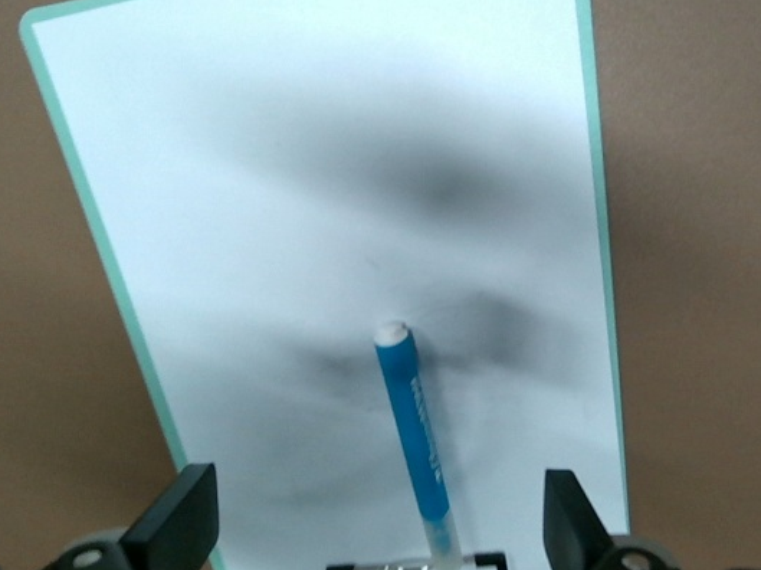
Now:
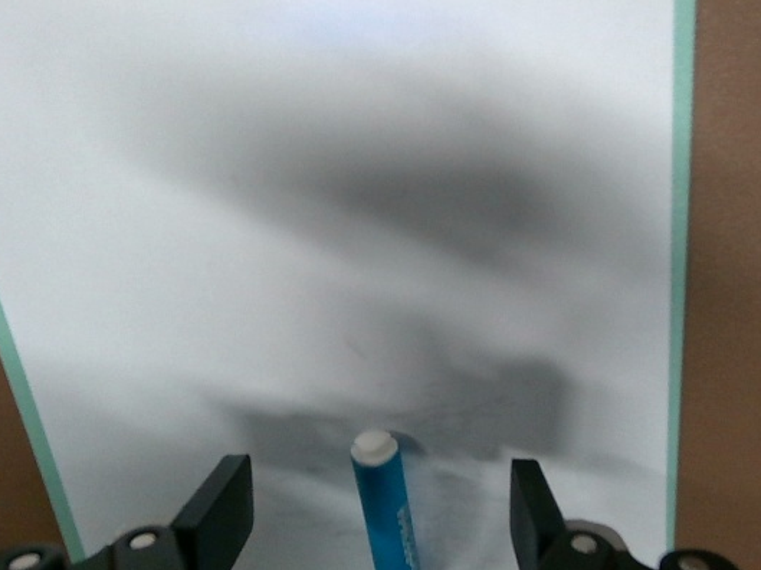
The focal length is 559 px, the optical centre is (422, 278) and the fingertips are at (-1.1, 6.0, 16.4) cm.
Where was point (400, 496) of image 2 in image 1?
[412, 370]
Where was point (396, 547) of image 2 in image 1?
[411, 409]
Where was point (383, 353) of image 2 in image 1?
[392, 264]
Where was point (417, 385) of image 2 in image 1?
[419, 288]
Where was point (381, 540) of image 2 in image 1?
[400, 403]
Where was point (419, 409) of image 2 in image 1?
[422, 305]
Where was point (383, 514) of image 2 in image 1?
[400, 384]
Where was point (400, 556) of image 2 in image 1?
[415, 416]
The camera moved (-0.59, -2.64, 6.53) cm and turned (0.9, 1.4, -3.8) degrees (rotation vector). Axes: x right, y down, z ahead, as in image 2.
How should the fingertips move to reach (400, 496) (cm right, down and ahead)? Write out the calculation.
Same point in image 1: (412, 370)
Lens distortion: small
Without the rotation = (412, 370) rotated by (-0.9, -1.4, 3.8) degrees = (392, 378)
Shift in y = 378 - 496 = -118 px
Pixels from centre = 378 - 278 = 100 px
Depth = (focal length * move down - pixels from centre * move ahead) / shift = (559 * (-2.64) - 100 * 6.53) / (-118) = (-1475.76 - 653) / (-118) = -2128.76 / (-118) = 18.0 cm
Right of the camera = (x - centre x) * depth / focal length = (400 - 422) * 18.0 / 559 = -0.7 cm
Down from the camera = (y - centre y) * depth / focal length = (496 - 278) * 18.0 / 559 = 7.0 cm
Offset = (right, down, depth) - fingertips = (-0.7, 7.0, 18.0) - (-1.1, 6.0, 16.4) = (0.4, 1.0, 1.6) cm
Would the fingertips close on that exact spot? no
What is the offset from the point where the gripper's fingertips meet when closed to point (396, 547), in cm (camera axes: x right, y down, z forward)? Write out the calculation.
Same point in image 1: (411, 409)
Lens distortion: small
Without the rotation = (411, 409) rotated by (-0.9, -1.4, 3.8) degrees = (388, 417)
Shift in y = 417 - 547 = -130 px
Pixels from centre = 417 - 278 = 139 px
Depth = (focal length * move down - pixels from centre * move ahead) / shift = (559 * (-2.64) - 139 * 6.53) / (-130) = (-1475.76 - 907.67) / (-130) = -2383.43 / (-130) = 18.3 cm
Right of the camera = (x - centre x) * depth / focal length = (396 - 422) * 18.3 / 559 = -0.9 cm
Down from the camera = (y - centre y) * depth / focal length = (547 - 278) * 18.3 / 559 = 8.8 cm
Offset = (right, down, depth) - fingertips = (-0.9, 8.8, 18.3) - (-1.1, 6.0, 16.4) = (0.2, 2.8, 1.9) cm
Would the fingertips close on that exact spot? no
